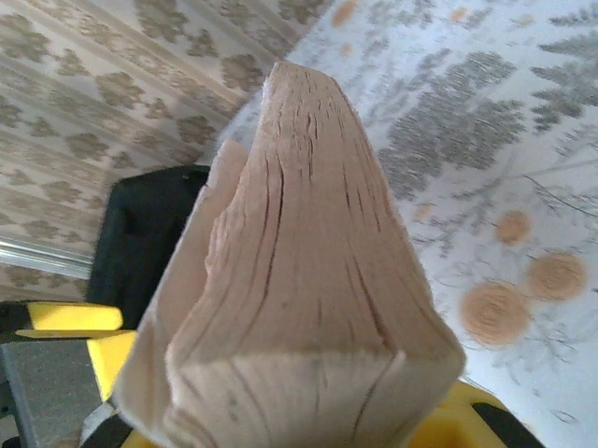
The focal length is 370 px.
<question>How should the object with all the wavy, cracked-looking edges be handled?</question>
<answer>Grip it gently but firmly across its thickness, so that its worn pages don't tear or fan open.</answer>
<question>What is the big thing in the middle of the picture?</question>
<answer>A thick, worn book</answer>
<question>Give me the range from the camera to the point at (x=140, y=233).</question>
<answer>486 mm.</answer>
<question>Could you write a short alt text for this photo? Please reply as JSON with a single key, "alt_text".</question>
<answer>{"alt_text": "Close-up of a thick, worn book seen from its page edges, in front of a pale floral-patterned surface, with yellow and black gripper parts at the bottom."}</answer>
